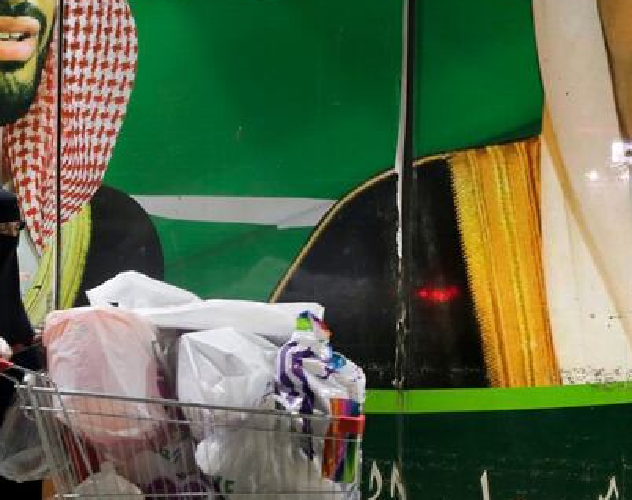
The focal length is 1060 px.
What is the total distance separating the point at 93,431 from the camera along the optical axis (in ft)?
8.40

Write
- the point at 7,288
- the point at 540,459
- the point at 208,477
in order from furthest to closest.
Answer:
the point at 540,459 → the point at 7,288 → the point at 208,477

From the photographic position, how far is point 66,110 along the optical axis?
4.12m

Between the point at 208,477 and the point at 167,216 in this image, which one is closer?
the point at 208,477

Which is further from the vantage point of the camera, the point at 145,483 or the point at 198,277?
the point at 198,277

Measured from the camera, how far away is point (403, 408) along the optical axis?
375 centimetres

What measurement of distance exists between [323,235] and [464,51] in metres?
0.82

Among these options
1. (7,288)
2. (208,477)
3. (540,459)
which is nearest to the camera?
(208,477)

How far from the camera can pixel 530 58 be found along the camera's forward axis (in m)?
3.60

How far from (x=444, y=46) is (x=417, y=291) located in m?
0.87

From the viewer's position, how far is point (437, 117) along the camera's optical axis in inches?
145

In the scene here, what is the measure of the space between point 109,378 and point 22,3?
6.95 feet

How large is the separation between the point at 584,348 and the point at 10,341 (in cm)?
184

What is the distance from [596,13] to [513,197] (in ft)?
2.28

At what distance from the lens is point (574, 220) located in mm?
3573

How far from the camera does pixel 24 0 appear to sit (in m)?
4.16

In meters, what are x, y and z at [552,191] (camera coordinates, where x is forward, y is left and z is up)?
(3.59, -0.82, 0.20)

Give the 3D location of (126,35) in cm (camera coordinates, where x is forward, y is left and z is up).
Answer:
(404, 72, 82)

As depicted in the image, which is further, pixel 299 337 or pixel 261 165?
pixel 261 165

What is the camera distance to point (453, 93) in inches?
145

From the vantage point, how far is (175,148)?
3.98 m

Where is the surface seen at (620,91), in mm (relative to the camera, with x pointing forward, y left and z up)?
(3526, -1038, 539)

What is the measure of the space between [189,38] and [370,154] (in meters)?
0.83
